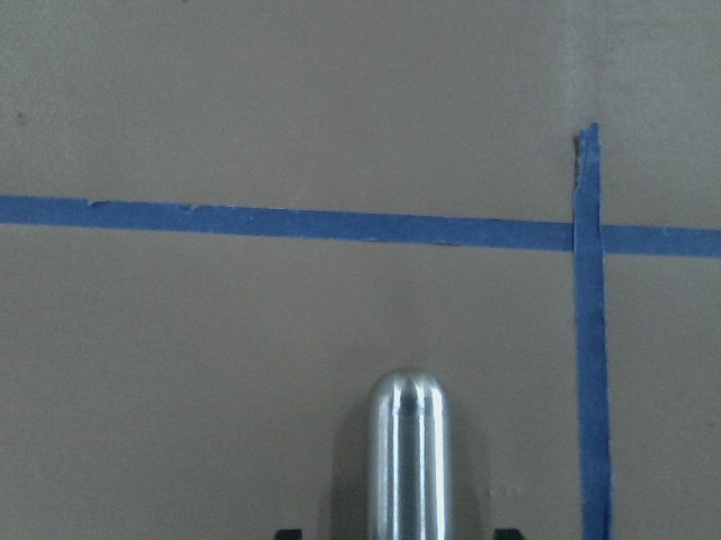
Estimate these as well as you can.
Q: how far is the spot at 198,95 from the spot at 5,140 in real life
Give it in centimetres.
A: 6.9 centimetres.
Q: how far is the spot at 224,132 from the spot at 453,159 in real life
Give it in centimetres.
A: 8.0 centimetres.
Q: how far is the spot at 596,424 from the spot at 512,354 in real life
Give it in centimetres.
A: 3.4 centimetres.
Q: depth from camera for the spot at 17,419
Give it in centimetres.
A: 16.6 centimetres.
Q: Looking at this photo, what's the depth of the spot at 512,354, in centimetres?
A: 16.9 centimetres.
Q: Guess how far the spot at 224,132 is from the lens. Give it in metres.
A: 0.182 metres.
